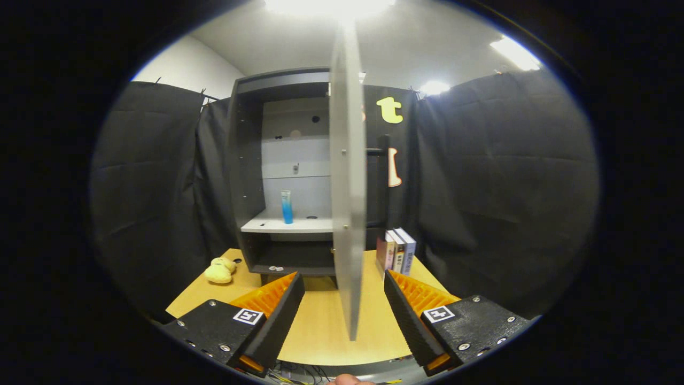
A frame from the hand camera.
pixel of the wooden table: (320, 326)
the spot at (329, 223) / the spot at (254, 175) distance: 41 centimetres
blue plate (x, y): no blue plate visible
closer one (the spot at (425, 299), the spot at (405, 146)): the spot at (425, 299)
the yellow plush toy near (220, 270) to the spot at (411, 152) straight line: 136 centimetres
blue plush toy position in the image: blue plush toy not found
